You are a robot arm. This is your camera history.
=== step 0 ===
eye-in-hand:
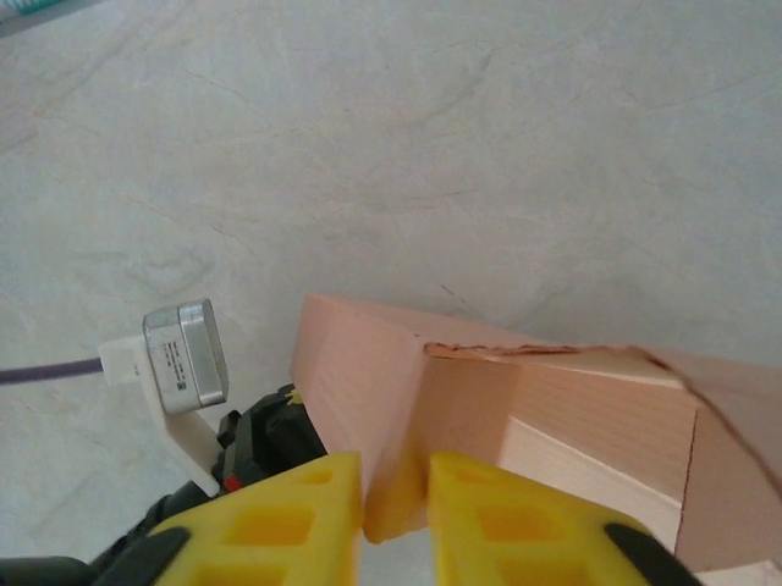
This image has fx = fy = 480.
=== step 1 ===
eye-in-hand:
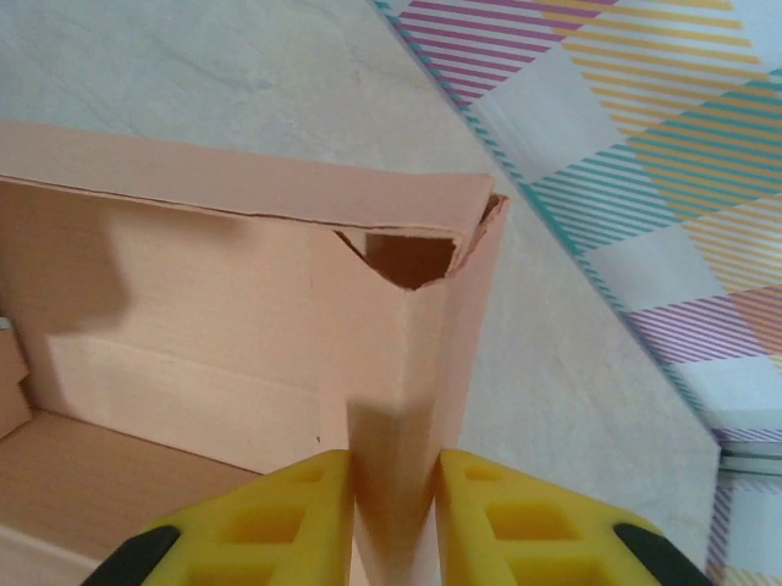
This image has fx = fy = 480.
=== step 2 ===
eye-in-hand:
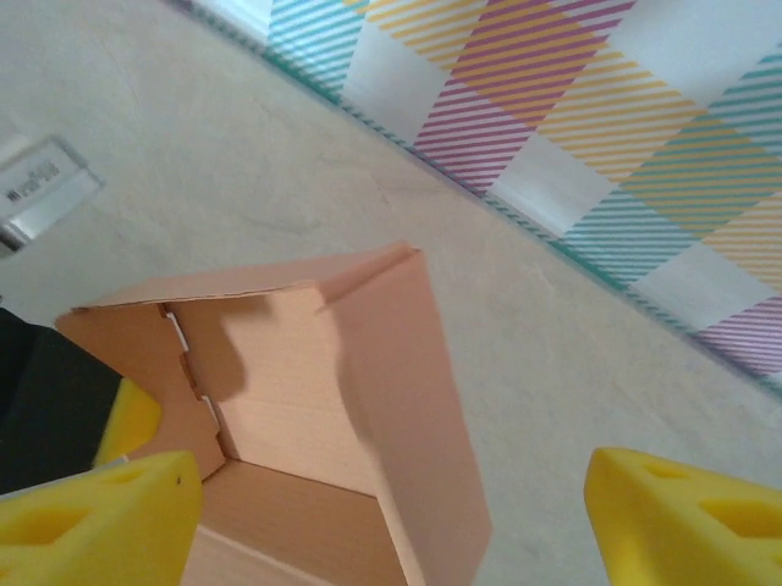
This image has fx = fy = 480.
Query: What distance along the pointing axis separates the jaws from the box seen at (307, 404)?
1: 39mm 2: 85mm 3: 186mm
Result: 2
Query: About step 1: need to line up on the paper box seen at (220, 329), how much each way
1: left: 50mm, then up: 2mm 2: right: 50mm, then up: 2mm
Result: 1
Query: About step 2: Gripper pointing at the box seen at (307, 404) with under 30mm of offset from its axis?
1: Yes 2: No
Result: 2
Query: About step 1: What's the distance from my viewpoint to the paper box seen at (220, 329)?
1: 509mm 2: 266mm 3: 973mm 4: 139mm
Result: 4
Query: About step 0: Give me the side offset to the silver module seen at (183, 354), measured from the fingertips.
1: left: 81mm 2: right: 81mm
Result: 1
